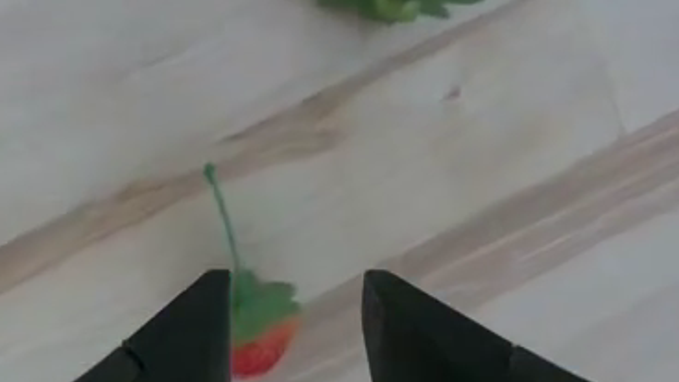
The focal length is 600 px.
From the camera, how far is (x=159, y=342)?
0.073 m

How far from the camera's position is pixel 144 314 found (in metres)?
0.143

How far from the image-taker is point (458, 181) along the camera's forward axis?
164 mm

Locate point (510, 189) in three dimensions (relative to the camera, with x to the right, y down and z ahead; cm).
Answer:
(4.5, 0.0, 16.9)

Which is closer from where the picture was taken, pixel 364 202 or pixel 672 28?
pixel 364 202

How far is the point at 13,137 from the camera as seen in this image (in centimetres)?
12.9

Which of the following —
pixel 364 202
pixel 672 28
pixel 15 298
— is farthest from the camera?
pixel 672 28

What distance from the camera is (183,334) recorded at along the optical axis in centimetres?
7.6

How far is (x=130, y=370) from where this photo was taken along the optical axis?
0.215 feet

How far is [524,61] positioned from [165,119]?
9.5 centimetres

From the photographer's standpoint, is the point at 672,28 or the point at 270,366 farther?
the point at 672,28

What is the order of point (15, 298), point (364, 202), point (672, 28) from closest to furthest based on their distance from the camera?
point (15, 298), point (364, 202), point (672, 28)

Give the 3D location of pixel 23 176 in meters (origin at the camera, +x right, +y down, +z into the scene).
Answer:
(-0.074, -0.003, 0.130)

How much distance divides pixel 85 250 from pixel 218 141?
0.042 m

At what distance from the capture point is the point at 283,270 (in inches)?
6.00

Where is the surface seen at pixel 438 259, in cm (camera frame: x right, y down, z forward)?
(2.6, 1.8, 16.5)

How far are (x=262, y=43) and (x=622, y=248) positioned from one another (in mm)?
118

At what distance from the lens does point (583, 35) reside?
0.560 ft

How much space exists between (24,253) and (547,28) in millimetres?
145

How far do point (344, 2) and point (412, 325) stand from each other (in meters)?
0.089

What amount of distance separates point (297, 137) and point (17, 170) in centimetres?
6.8

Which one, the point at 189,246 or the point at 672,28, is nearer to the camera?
the point at 189,246

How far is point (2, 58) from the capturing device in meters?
0.126
